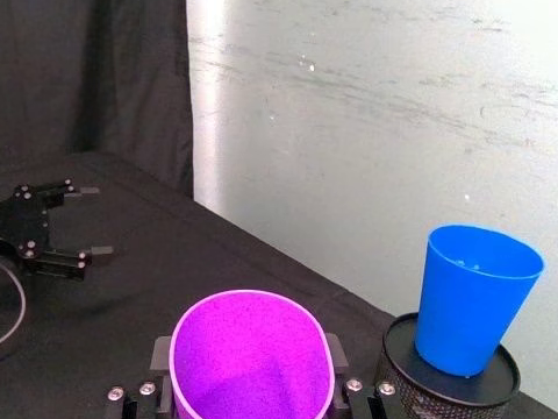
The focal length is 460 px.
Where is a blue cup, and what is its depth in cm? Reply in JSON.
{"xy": [465, 326], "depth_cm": 26.8}
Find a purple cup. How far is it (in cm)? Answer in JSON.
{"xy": [251, 363], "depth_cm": 17.0}
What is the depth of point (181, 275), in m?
0.54
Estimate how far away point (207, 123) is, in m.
1.10
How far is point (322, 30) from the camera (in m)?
0.79
